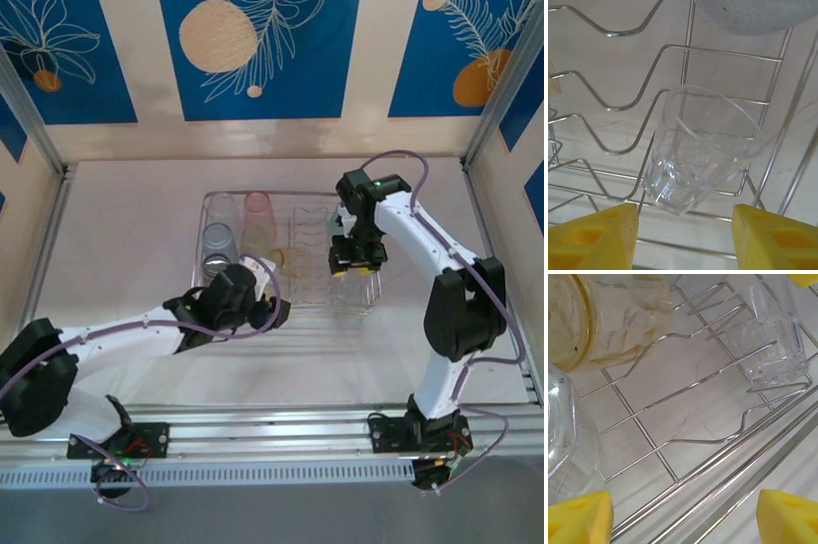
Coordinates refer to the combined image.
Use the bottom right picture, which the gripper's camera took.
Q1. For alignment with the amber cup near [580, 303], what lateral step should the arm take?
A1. The sideways correction needed to align the end effector with the amber cup near [580, 303] is 4.8cm to the left.

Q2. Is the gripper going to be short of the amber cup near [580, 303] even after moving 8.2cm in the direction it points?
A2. No

